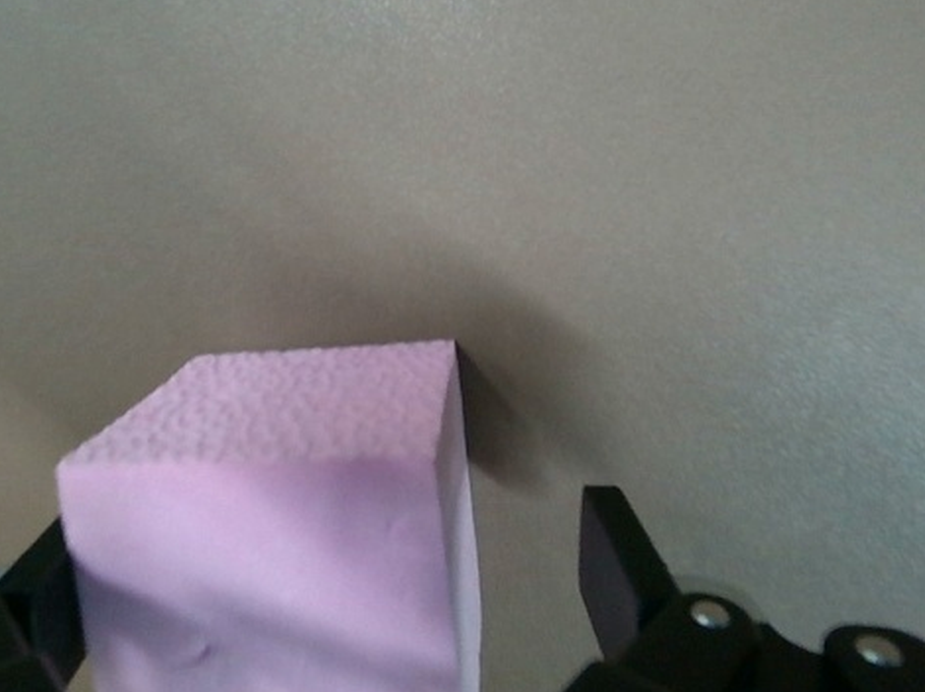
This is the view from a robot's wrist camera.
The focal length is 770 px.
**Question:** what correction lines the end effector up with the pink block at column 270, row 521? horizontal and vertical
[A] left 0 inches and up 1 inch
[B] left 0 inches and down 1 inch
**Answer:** A

